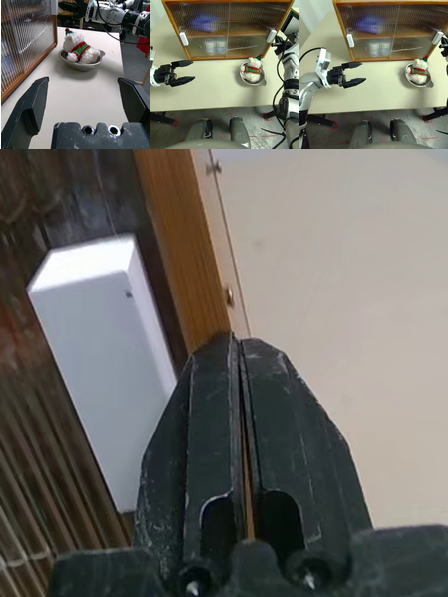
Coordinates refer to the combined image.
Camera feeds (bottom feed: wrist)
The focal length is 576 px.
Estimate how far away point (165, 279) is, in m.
0.109
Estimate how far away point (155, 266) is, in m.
0.109
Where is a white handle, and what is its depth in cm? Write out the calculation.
Location: (101, 349)
Edges: (67, 388), (171, 356)
Size in pixels = √((171 - 67)² + (388 - 356)²) = 109 px
True size ≈ 2.0 cm
Depth = focal length × true size / size in pixels = 576 × 2.0 / 109 = 10.6 cm
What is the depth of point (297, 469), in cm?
7.2
